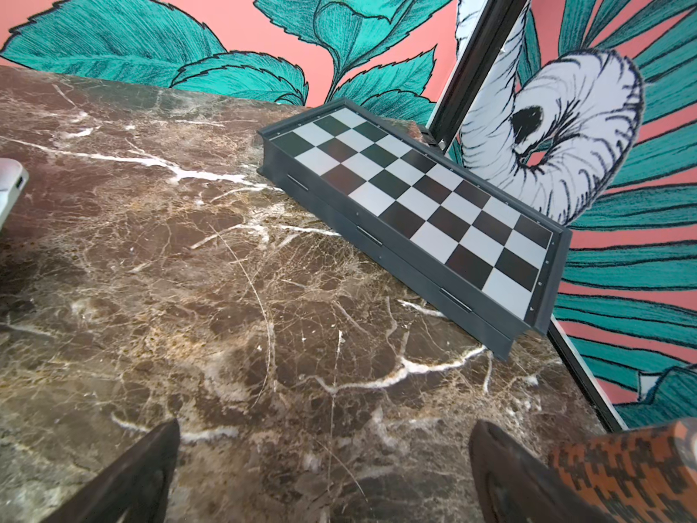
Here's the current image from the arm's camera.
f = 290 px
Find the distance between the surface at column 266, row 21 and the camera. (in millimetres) Approximately 330 millimetres.
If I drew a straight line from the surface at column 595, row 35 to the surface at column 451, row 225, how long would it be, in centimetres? I get 22.8 centimetres.
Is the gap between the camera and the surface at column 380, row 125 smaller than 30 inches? yes
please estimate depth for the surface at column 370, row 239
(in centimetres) Somewhere near 23.1 centimetres.
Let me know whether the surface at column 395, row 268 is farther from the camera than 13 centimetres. yes
